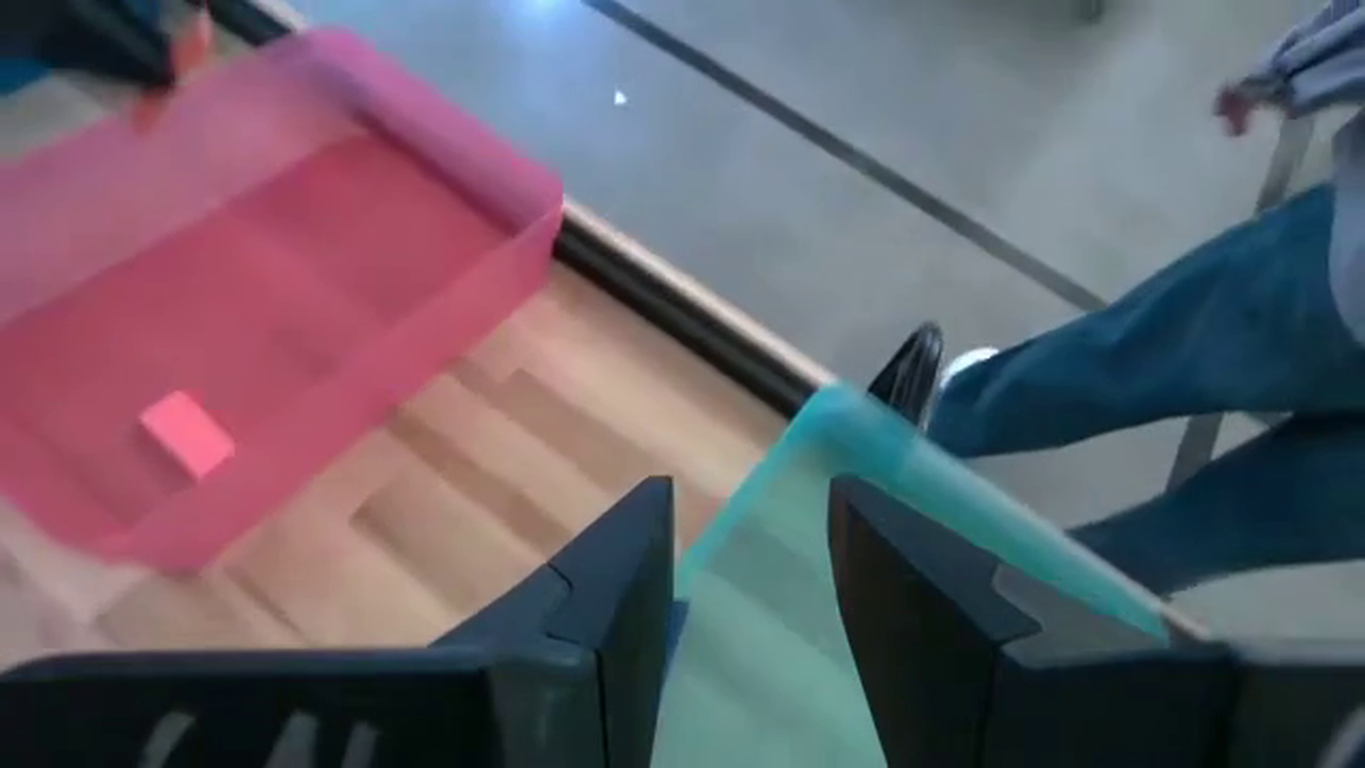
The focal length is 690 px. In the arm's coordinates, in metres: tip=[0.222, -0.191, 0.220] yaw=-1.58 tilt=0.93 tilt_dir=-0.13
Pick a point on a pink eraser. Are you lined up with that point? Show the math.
Pink eraser: at (178, 423)
Spot straight below the gripper: (638, 703)
Offset right in the image ~ -0.224 m
Offset up in the image ~ 0.112 m
Image right, in the arm's axes = (cos(yaw), sin(yaw)) = (cos(-1.58), sin(-1.58)) = (-0.009, -1.000)
Image up, in the arm's axes = (-sin(yaw), cos(yaw)) = (1.000, -0.009)
Move = offset right * image right + offset up * image up = -0.224 * (-0.009, -1.000) + 0.112 * (1.000, -0.009) = (0.114, 0.223) m
New position = tip + move = (0.222, -0.191) + (0.114, 0.223) = (0.336, 0.032) m
Distance to move = sqrt(0.114**2 + 0.223**2) = 0.250 m
Lined up (within 0.02 m)? 0.250 >= 0.02, so no
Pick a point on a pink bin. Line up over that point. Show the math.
Pink bin: at (271, 246)
Spot straight below the gripper: (638, 703)
Offset right in the image ~ -0.221 m
Offset up in the image ~ 0.230 m
Image right, in the arm's axes = (cos(yaw), sin(yaw)) = (cos(-1.58), sin(-1.58)) = (-0.009, -1.000)
Image up, in the arm's axes = (-sin(yaw), cos(yaw)) = (1.000, -0.009)
Move = offset right * image right + offset up * image up = -0.221 * (-0.009, -1.000) + 0.230 * (1.000, -0.009) = (0.232, 0.219) m
New position = tip + move = (0.222, -0.191) + (0.232, 0.219) = (0.454, 0.028) m
Distance to move = sqrt(0.232**2 + 0.219**2) = 0.319 m
Lined up before the move (within 0.02 m)? 0.319 >= 0.02, so no
